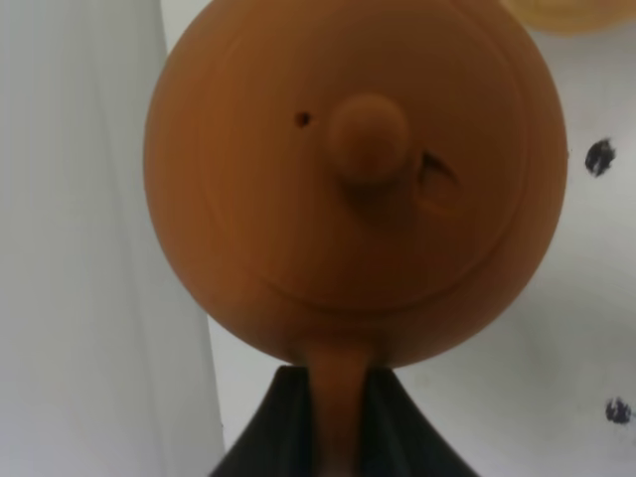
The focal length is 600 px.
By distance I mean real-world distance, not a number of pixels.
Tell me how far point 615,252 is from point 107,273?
24.3cm

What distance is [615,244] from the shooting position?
0.18m

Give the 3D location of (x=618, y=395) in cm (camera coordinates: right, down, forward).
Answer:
(9.3, 4.9, 18.9)

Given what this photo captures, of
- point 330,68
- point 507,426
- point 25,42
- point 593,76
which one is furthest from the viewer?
point 25,42

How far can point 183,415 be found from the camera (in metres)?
0.33

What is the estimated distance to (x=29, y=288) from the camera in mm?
312

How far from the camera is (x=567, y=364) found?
19.8 cm

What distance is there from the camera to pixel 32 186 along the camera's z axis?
31.0cm

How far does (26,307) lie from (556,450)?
255 mm

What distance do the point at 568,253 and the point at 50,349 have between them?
0.836 feet

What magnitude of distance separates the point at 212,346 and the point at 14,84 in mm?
164

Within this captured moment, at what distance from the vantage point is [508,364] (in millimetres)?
211

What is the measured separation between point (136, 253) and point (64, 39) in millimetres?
115

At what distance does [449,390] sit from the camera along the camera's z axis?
22.9cm

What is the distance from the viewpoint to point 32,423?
0.31 m

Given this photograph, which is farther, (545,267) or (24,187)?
(24,187)

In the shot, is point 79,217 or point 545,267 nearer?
point 545,267

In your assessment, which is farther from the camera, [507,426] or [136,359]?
[136,359]

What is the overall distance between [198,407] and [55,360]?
7.8 centimetres

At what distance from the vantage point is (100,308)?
1.051 feet

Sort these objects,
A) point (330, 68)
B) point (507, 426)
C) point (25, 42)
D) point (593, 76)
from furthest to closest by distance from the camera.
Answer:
point (25, 42), point (507, 426), point (593, 76), point (330, 68)

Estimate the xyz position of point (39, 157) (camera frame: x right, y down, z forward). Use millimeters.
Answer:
(-142, -40, 311)

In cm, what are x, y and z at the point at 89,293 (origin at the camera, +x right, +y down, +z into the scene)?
(-11.9, 3.0, 31.9)
